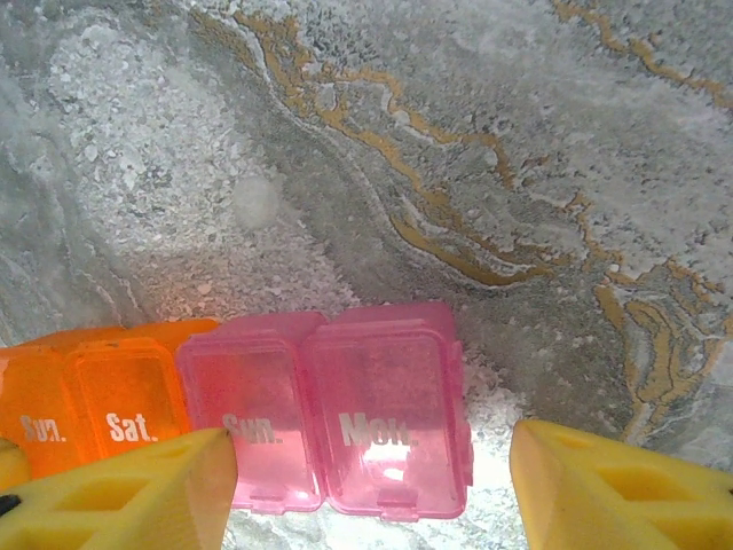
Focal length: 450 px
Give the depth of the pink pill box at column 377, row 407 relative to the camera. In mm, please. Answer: approx. 84 mm
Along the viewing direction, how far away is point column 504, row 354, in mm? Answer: approx. 98 mm
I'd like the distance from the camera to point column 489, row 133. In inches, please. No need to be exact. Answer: approx. 4 in
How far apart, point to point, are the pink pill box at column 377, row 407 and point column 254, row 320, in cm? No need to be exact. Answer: approx. 4 cm
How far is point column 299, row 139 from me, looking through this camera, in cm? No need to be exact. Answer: approx. 10 cm
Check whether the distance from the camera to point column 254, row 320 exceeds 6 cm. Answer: yes
